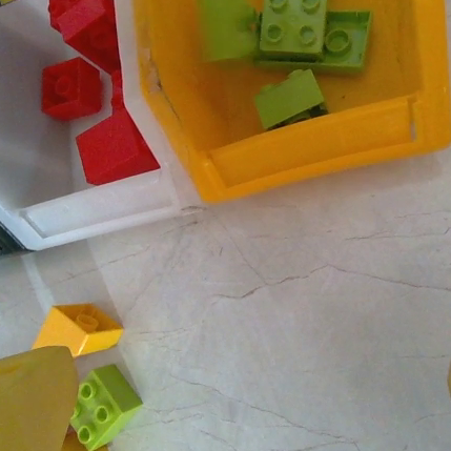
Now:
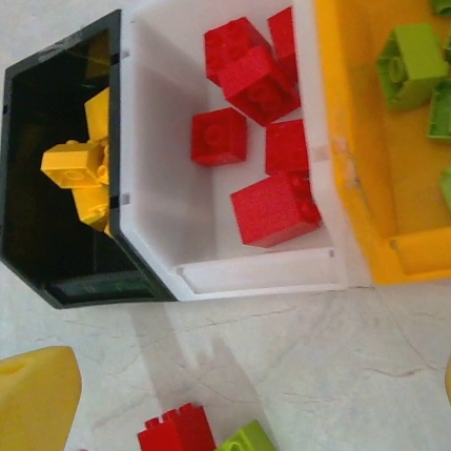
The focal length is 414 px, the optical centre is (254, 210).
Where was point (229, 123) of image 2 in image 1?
[77, 72]
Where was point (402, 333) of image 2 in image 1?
[242, 257]
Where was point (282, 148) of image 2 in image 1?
hidden
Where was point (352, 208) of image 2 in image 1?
[162, 117]
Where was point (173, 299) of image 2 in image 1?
[22, 248]
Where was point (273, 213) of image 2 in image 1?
[115, 150]
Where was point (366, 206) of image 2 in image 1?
[173, 113]
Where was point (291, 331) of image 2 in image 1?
[145, 271]
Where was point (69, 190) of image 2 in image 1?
out of view
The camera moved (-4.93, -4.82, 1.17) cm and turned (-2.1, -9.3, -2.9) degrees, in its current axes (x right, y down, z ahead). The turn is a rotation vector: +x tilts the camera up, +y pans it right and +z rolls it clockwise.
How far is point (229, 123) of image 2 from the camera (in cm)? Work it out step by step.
Match in image 1: (77, 72)
Lens distortion: small
Without the rotation = (77, 72) rotated by (2.1, 9.3, 2.9) degrees = (157, 56)
Shift in x = 157 - 229 = -72 px
Pixels from centre = 157 - 254 = -97 px
Depth = (focal length * move right - pixels from centre * move ahead) / shift = (414 * (-4.93) - (-97) * 1.17) / (-72) = (-2041.02 - (-113.49)) / (-72) = -1927.53 / (-72) = 26.8 cm
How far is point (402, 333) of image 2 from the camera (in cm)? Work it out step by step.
Match in image 1: (242, 257)
Lens distortion: small
Without the rotation = (242, 257) rotated by (2.1, 9.3, 2.9) degrees = (307, 243)
Shift in x = 307 - 402 = -95 px
Pixels from centre = 307 - 254 = 53 px
Depth = (focal length * move right - pixels from centre * move ahead) / shift = (414 * (-4.93) - 53 * 1.17) / (-95) = (-2041.02 - 62.01) / (-95) = -2103.03 / (-95) = 22.1 cm
